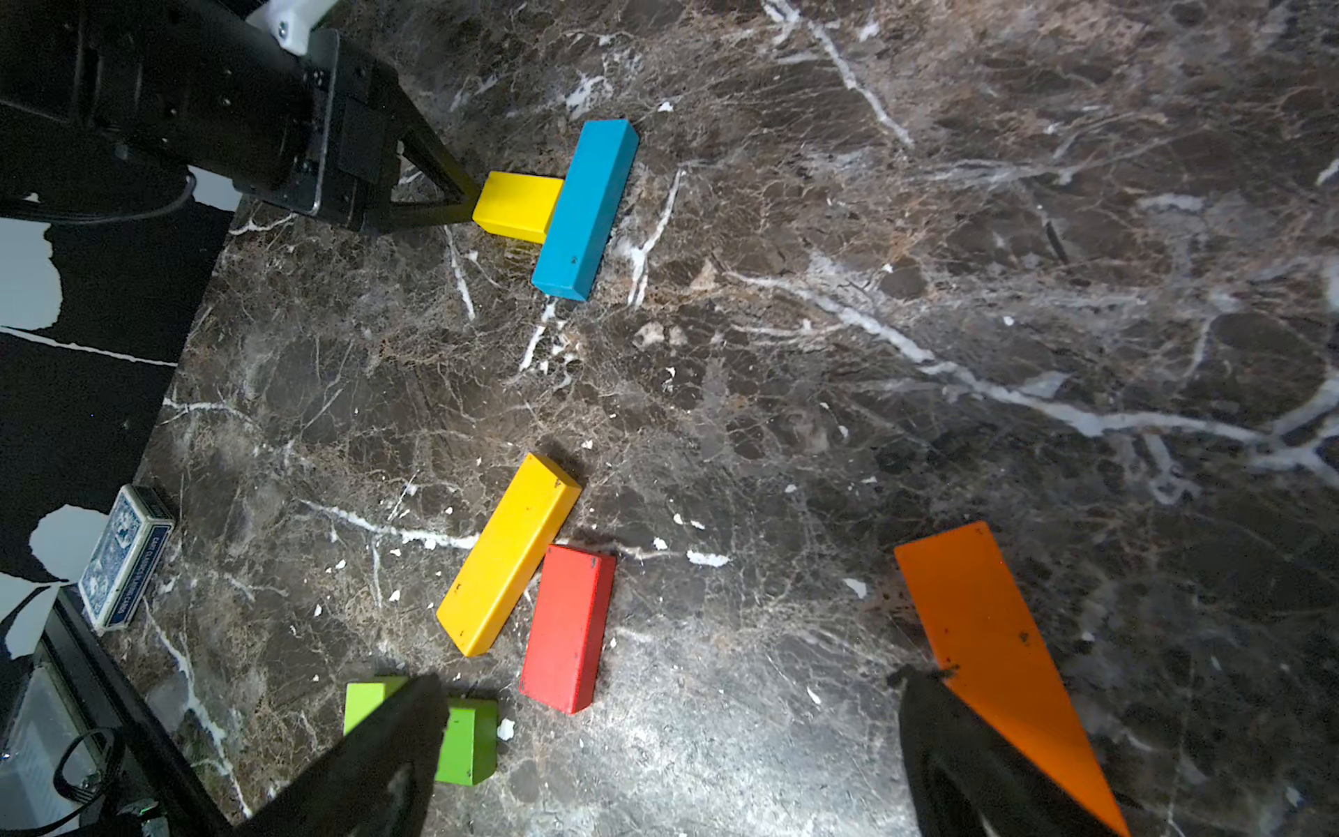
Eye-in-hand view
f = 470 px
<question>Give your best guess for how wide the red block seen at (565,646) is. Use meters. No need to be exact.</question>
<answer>0.03 m.</answer>
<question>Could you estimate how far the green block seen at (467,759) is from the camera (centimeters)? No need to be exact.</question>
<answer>21 cm.</answer>
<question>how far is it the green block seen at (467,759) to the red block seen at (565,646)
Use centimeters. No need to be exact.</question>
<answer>7 cm.</answer>
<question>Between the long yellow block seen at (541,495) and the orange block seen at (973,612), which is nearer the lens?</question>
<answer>The orange block.</answer>
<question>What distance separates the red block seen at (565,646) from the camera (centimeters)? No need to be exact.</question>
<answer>20 cm.</answer>
